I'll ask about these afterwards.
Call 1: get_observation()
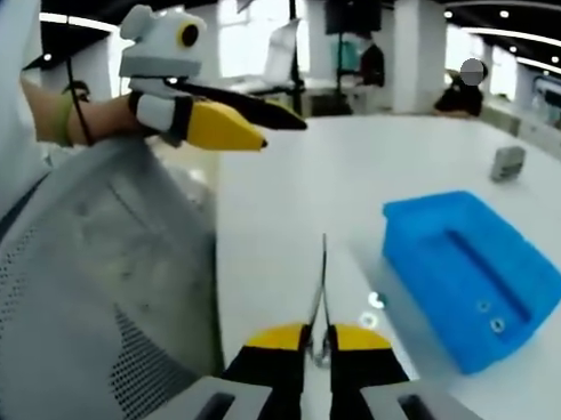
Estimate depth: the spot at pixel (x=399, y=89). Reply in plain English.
It's roughly 128.3 inches from the lens.
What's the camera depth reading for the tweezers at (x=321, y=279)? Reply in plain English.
About 8.3 inches from the camera.
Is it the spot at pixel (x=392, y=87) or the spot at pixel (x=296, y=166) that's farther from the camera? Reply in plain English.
The spot at pixel (x=392, y=87) lies farther out.
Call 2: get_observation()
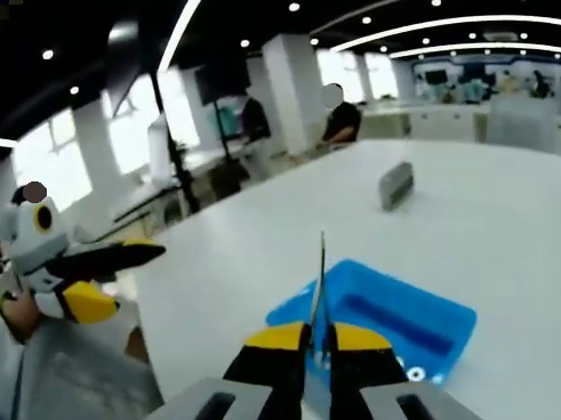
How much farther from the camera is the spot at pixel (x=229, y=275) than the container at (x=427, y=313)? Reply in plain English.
Depth difference is 8.5 inches.
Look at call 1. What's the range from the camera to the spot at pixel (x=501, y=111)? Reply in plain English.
The depth is 71.9 inches.
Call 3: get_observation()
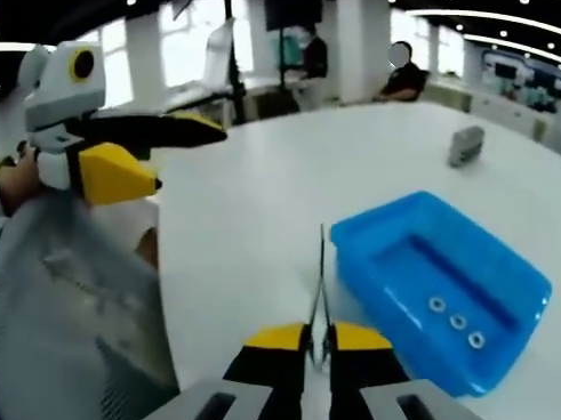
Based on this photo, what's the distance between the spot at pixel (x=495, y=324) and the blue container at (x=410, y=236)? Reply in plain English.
It comes to 5.2 inches.
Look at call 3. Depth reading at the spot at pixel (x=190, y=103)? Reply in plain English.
Maybe 25.8 inches.
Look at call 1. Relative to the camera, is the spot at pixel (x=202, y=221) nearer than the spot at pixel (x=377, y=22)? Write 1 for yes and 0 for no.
1
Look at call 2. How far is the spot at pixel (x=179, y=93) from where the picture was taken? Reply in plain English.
About 136.7 inches from the camera.
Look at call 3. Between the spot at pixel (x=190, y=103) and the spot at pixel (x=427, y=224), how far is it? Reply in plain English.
Estimated: 27.8 inches.
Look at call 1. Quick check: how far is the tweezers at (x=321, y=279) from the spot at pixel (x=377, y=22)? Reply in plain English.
Approximately 72.3 inches.
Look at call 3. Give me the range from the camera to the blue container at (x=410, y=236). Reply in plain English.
I'd say 9.0 inches.
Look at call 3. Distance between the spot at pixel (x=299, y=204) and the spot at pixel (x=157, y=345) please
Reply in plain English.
Roughly 9.3 inches in a straight line.
